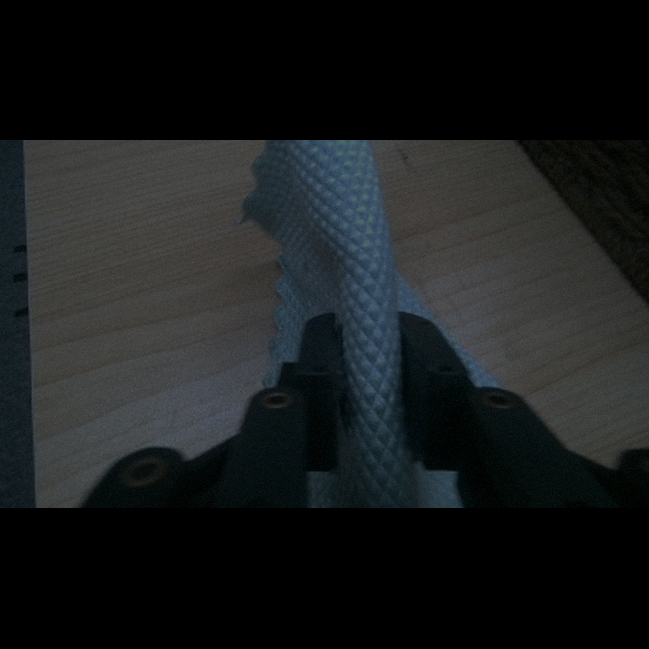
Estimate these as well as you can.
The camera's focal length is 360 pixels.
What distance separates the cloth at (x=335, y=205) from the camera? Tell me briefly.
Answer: 8.9 centimeters or so.
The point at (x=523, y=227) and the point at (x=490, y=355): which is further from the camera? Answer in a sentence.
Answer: The point at (x=523, y=227) is deeper.
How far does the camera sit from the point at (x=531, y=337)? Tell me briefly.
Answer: Roughly 13.4 centimeters from the viewpoint.
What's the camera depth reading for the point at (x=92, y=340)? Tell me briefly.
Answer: Roughly 13.5 centimeters from the viewpoint.
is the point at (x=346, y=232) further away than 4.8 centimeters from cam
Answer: yep
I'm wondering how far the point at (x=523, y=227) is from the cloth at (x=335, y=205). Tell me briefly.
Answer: approx 10.7 centimeters
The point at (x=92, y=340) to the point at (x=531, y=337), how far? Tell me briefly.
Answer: approx 16.4 centimeters
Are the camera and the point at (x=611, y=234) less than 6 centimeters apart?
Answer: nope
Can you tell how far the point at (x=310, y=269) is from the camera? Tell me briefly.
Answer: Maybe 12.2 centimeters.
